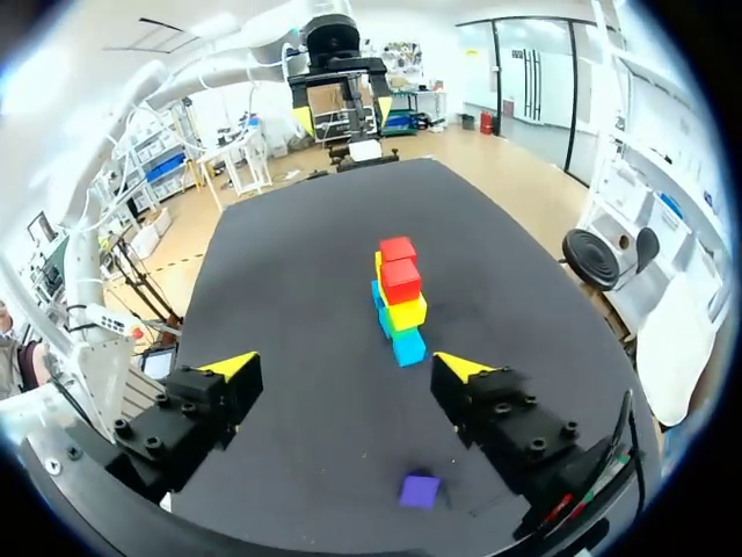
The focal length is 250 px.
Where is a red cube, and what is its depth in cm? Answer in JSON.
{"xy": [400, 277], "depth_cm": 21.3}
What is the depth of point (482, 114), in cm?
329.5
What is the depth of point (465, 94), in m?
3.63
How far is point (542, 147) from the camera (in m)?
2.60
